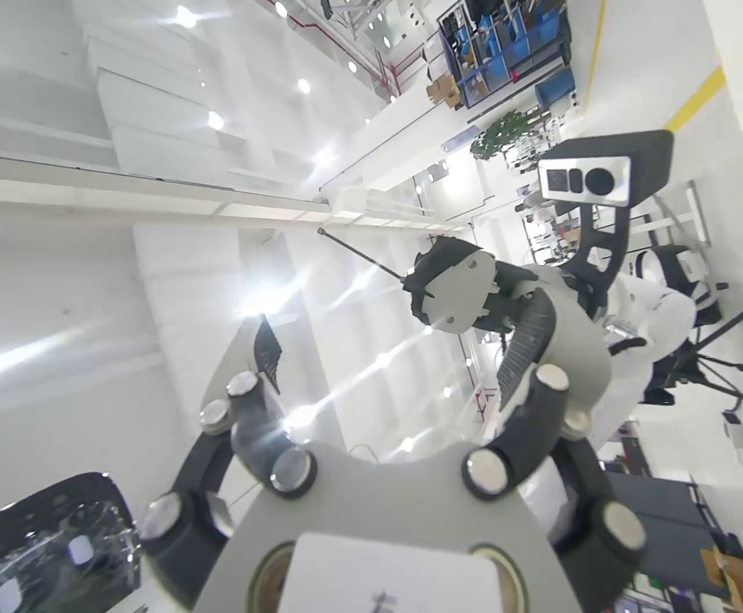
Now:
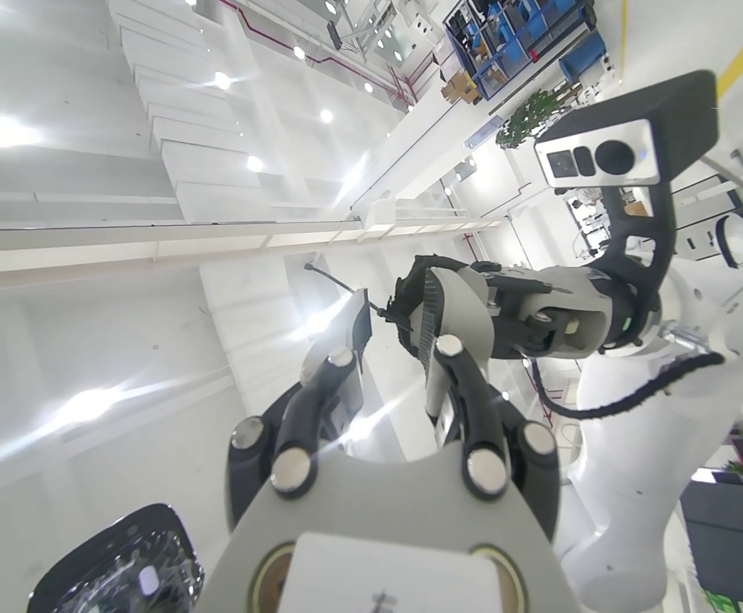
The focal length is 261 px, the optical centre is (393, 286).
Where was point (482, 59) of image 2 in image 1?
[468, 67]
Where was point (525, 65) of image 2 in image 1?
[505, 83]
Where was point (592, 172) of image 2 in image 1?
[580, 190]
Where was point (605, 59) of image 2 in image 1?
[572, 95]
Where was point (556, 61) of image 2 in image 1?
[533, 86]
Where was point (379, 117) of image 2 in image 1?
[360, 101]
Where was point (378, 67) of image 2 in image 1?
[365, 47]
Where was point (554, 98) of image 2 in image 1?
[526, 121]
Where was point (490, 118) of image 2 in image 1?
[468, 127]
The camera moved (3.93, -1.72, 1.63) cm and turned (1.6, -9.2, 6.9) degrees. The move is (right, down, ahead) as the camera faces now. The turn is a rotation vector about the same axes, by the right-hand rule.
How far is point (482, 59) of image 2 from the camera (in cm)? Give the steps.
In image 1: (468, 67)
Lens distortion: small
Without the rotation = (468, 67) rotated by (-1.6, 9.2, -6.9) degrees = (485, 58)
Parallax in x = 485 − 482 = 3 px, too small to triangulate
Depth ≈ 406.1 cm
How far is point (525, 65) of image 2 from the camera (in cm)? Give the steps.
In image 1: (505, 83)
Lens distortion: small
Without the rotation = (505, 83) rotated by (-1.6, 9.2, -6.9) degrees = (528, 64)
Parallax in x = 528 − 525 = 3 px, too small to triangulate
Depth ≈ 408.2 cm
